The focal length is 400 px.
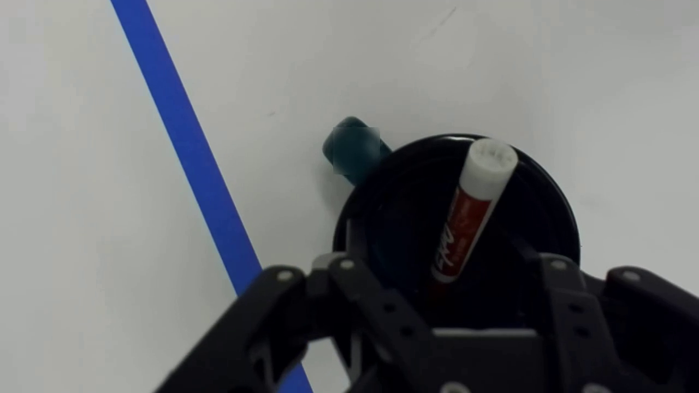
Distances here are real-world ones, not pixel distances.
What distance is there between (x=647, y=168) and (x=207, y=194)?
0.285 metres

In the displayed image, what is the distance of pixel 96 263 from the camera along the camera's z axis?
287mm

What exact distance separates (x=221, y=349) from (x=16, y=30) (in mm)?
331

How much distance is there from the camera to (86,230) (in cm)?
28.7

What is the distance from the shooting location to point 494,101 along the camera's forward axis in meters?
0.257

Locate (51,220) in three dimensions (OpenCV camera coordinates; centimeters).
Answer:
(-21.7, 1.6, 29.0)

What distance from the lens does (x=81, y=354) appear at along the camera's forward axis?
0.290 metres

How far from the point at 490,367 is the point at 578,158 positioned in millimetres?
211

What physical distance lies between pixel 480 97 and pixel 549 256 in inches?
6.11

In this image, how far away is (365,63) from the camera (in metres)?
0.265

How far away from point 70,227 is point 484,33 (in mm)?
316

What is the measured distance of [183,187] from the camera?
10.98 inches

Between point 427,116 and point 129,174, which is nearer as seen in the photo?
point 427,116

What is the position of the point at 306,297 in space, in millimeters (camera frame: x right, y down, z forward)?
(-13, 29, 115)

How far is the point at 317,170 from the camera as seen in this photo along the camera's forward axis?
26.9 centimetres

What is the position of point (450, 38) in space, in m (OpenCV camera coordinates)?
(0.064, -0.104, 0.259)

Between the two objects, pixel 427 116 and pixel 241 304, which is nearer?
pixel 241 304

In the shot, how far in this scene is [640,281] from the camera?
113 millimetres

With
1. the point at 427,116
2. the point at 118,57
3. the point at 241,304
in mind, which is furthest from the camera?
the point at 118,57

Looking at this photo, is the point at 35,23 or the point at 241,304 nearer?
the point at 241,304

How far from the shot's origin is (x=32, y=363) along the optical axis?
0.966 feet

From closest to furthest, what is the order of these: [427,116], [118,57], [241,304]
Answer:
1. [241,304]
2. [427,116]
3. [118,57]

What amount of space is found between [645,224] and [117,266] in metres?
0.352
